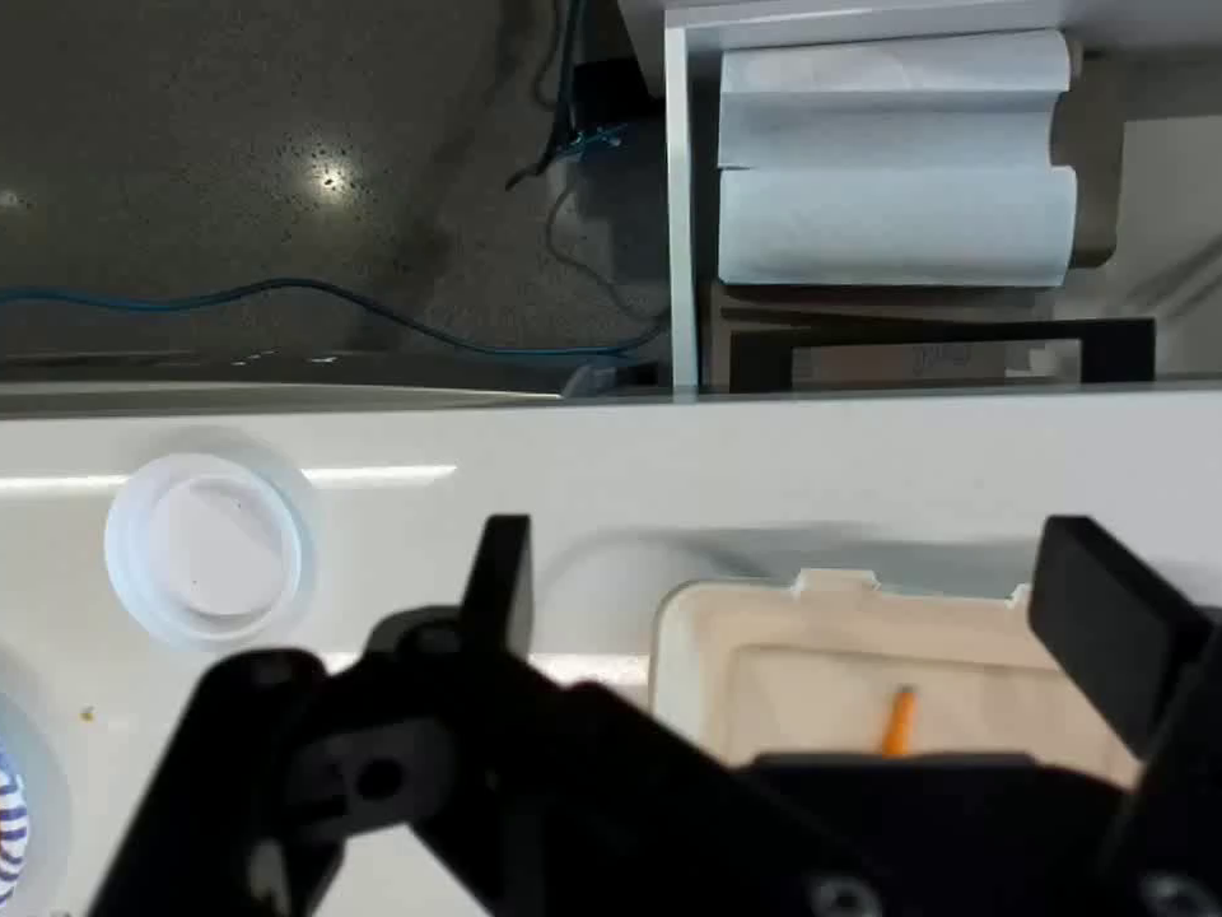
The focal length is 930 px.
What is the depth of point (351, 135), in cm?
133.6
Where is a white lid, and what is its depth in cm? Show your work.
Location: (204, 530)
Edges: (106, 552), (303, 552)
Size in the image = 303 - 106 = 197 px
True size ≈ 9.3 cm
Distance = focal length × true size / size in the image = 930 × 9.3 / 197 = 43.9 cm
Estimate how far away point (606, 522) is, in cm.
41.7
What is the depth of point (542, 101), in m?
1.283
